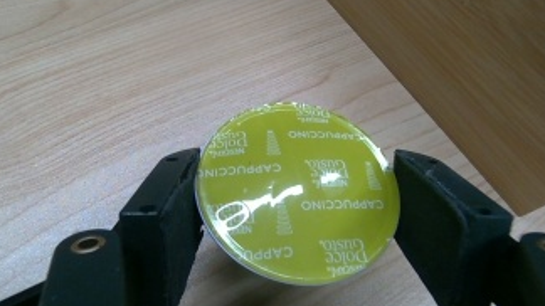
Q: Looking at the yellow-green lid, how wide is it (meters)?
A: about 0.046 meters
